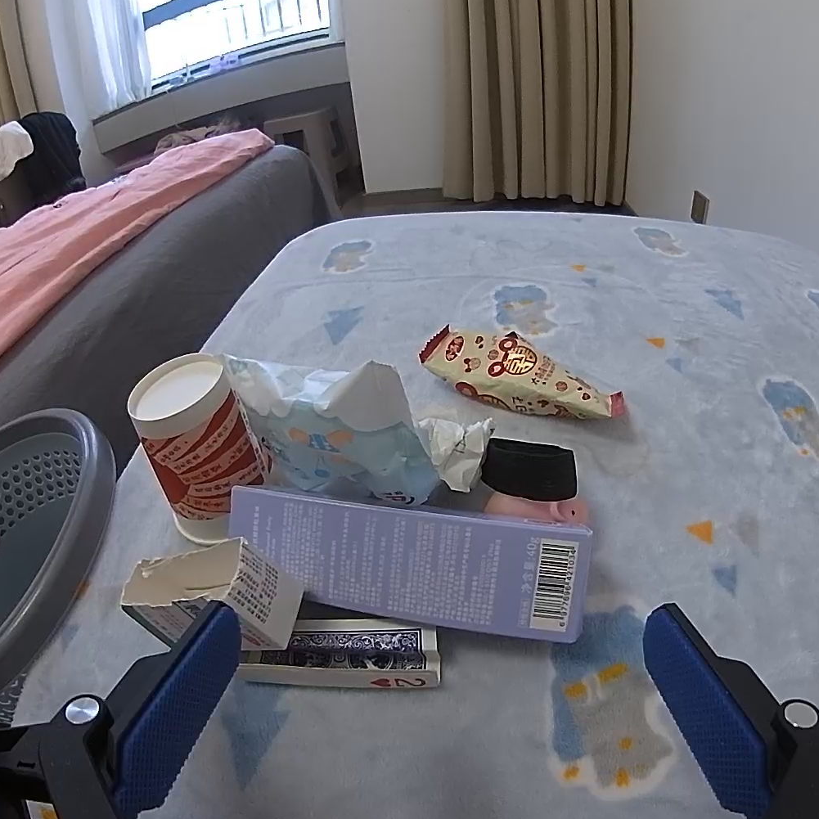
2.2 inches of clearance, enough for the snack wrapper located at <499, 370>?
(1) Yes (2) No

1

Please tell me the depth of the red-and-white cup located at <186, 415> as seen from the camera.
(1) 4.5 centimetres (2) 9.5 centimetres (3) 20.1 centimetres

3

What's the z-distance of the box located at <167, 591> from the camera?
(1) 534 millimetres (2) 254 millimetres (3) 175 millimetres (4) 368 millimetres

3

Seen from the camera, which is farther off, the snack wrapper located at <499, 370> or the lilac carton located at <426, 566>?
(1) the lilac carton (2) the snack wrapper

2

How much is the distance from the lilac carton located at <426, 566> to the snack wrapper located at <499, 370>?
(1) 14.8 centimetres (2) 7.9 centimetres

1

